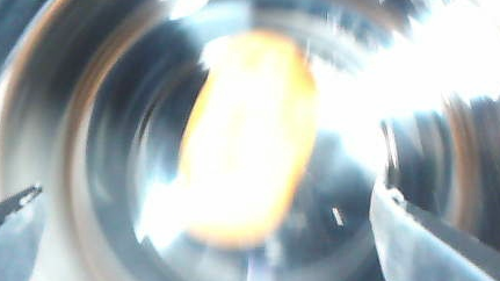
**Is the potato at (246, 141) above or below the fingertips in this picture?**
above

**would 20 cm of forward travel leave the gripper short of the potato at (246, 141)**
no

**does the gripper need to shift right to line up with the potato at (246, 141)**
yes

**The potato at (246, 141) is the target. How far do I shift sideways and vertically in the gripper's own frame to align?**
1.3 cm to the right; 3.1 cm down

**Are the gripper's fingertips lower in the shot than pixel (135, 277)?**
no

